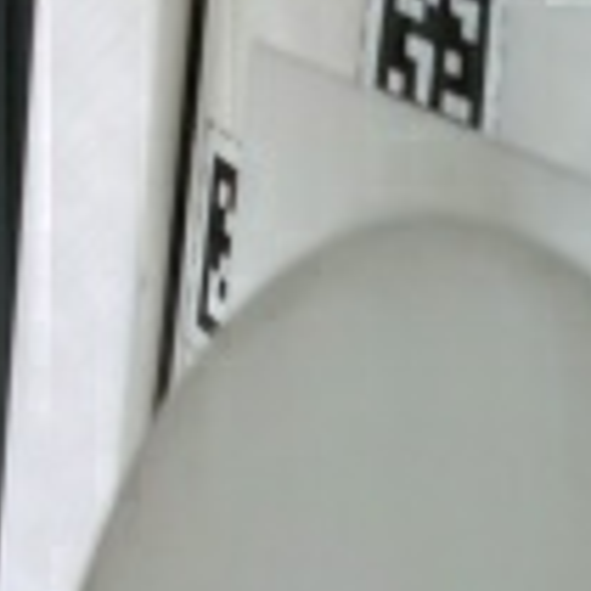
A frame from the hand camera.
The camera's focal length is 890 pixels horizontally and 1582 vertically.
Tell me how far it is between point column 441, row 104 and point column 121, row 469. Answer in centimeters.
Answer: It's about 7.1 cm.
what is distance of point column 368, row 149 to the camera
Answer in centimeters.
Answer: Somewhere near 12.2 cm.
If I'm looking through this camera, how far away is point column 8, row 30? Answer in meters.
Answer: That's 0.186 m.
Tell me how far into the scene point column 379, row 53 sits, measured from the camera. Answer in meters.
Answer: 0.165 m or so.
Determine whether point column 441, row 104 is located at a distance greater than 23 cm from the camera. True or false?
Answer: False.
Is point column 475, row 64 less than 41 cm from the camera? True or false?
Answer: True.
